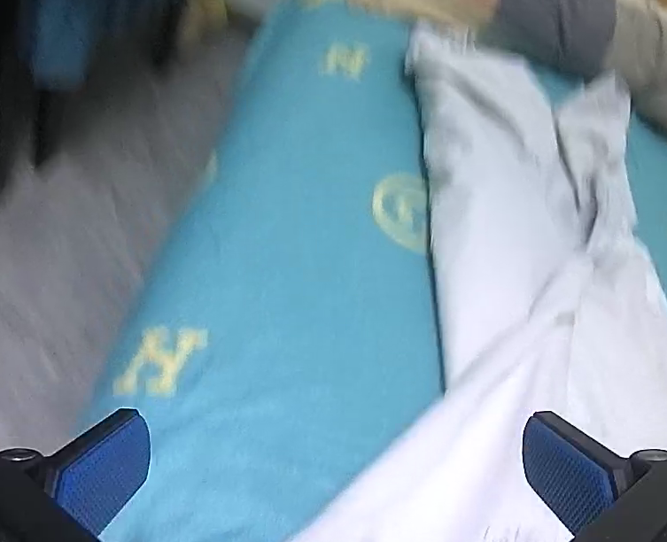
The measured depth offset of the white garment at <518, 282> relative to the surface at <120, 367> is 3 inches.
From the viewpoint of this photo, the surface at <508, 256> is 18 inches away.
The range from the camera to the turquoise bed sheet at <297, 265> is 17 inches.
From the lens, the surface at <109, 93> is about 43 inches away.
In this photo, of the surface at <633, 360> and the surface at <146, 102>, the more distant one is the surface at <146, 102>.
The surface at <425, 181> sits 21 inches from the camera.
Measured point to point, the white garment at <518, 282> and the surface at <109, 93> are 35 inches apart.
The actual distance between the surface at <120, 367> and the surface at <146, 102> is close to 33 inches.
